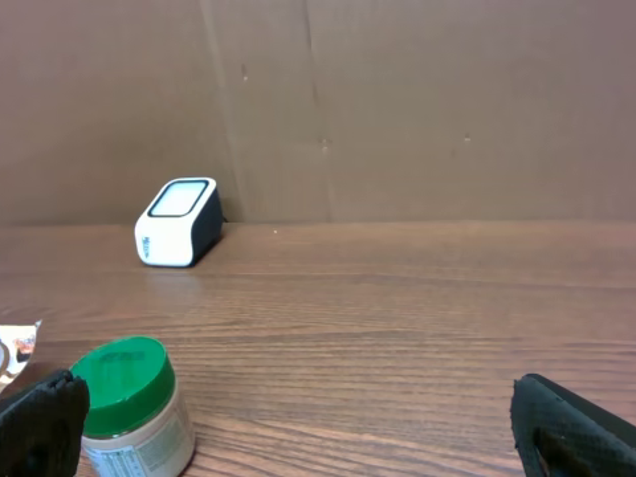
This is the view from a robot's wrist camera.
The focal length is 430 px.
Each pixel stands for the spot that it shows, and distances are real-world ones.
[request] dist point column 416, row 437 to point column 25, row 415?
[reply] 0.278 m
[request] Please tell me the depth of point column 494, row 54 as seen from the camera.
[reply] 0.512 m
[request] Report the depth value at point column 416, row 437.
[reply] 0.300 m
